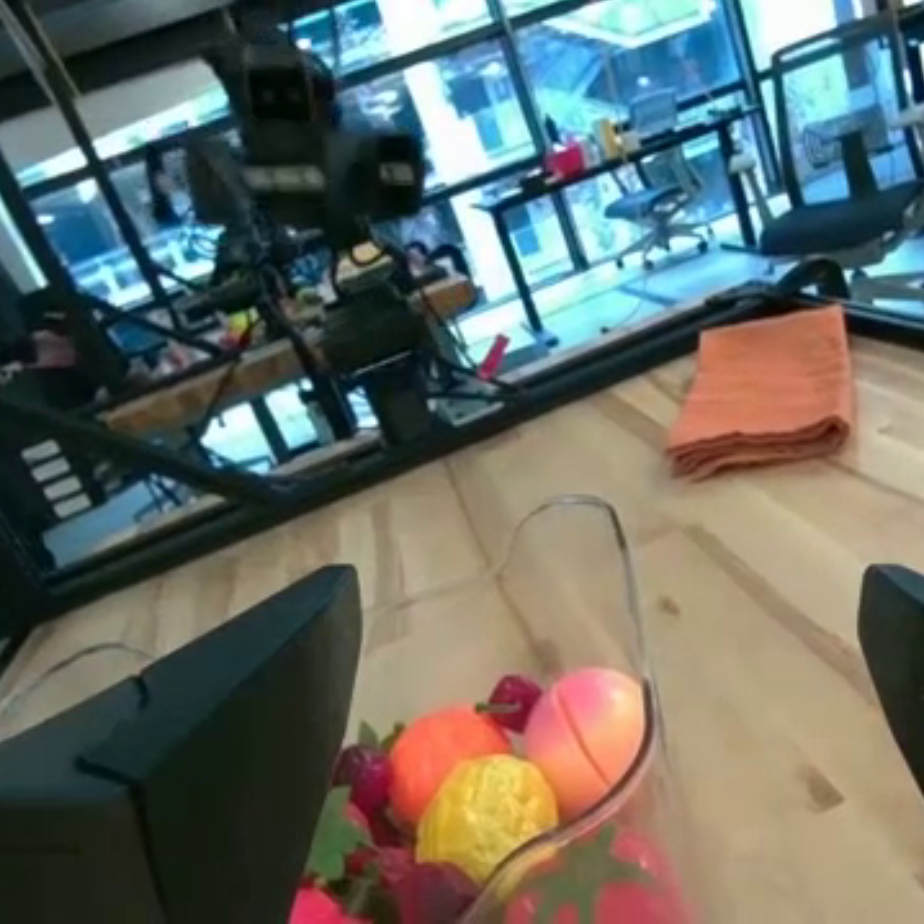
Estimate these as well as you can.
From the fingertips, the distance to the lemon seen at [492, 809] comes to 19.1 cm.
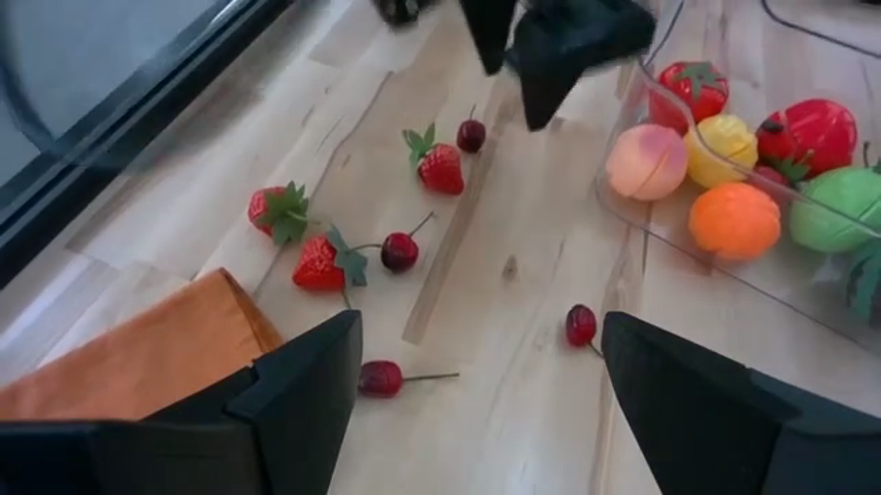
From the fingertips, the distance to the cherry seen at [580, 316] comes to 16.1 cm.
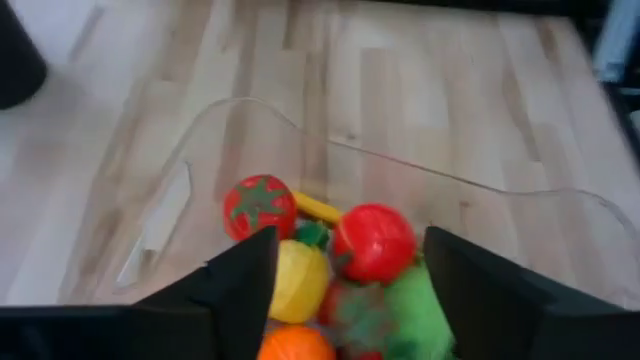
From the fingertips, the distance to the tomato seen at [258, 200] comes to 13.2 cm.
